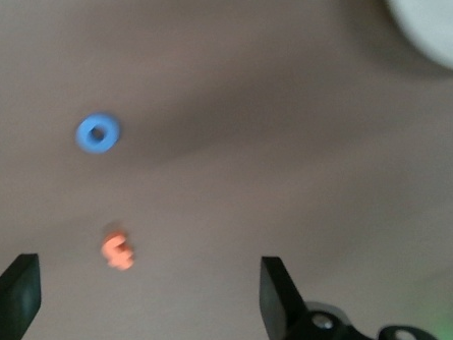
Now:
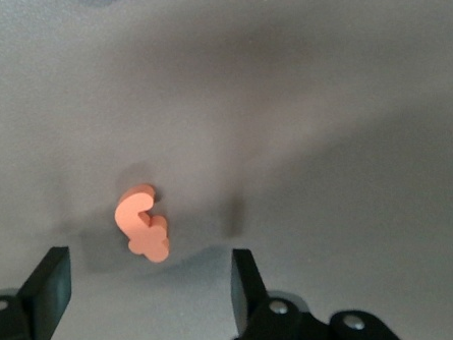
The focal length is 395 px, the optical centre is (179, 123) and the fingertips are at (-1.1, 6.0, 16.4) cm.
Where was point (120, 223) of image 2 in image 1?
[104, 252]
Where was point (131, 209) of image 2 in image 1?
[111, 245]
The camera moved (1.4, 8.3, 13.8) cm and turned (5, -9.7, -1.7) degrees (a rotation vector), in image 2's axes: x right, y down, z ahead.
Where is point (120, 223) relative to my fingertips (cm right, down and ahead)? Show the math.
In image 1: (104, 252)
Lens distortion: small
Without the rotation = (104, 252) rotated by (-5, 9.7, 1.7) degrees = (166, 287)
Parallax in y = 287 - 223 = 64 px
Pixels from centre = 287 - 123 = 164 px
Depth = (focal length * move down - pixels from centre * move ahead) / parallax = (395 * 8.3 - 164 * 13.8) / 64 = (3278.5 - 2263.2) / 64 = 1015.3 / 64 = 15.9 cm
Right of the camera = (x - centre x) * depth / focal length = (120 - 179) * 15.9 / 395 = -2.4 cm
Down from the camera = (y - centre y) * depth / focal length = (223 - 123) * 15.9 / 395 = 4.0 cm
Offset = (right, down, depth) - fingertips = (-2.4, 4.0, 15.9) - (-1.1, 6.0, 16.4) = (-1.3, -2.0, -0.5) cm
Would closing now pinch that exact spot? no
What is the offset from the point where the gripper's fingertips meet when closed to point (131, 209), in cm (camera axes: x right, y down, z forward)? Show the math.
In image 1: (111, 245)
Lens distortion: small
Without the rotation = (111, 245) rotated by (-5, 9.7, 1.7) degrees = (173, 281)
Parallax in y = 281 - 209 = 72 px
Pixels from centre = 281 - 123 = 158 px
Depth = (focal length * move down - pixels from centre * move ahead) / parallax = (395 * 8.3 - 158 * 13.8) / 72 = (3278.5 - 2180.4) / 72 = 1098.1 / 72 = 15.3 cm
Right of the camera = (x - centre x) * depth / focal length = (131 - 179) * 15.3 / 395 = -1.9 cm
Down from the camera = (y - centre y) * depth / focal length = (209 - 123) * 15.3 / 395 = 3.3 cm
Offset = (right, down, depth) - fingertips = (-1.9, 3.3, 15.3) - (-1.1, 6.0, 16.4) = (-0.8, -2.7, -1.1) cm
Would closing now pinch that exact spot? no
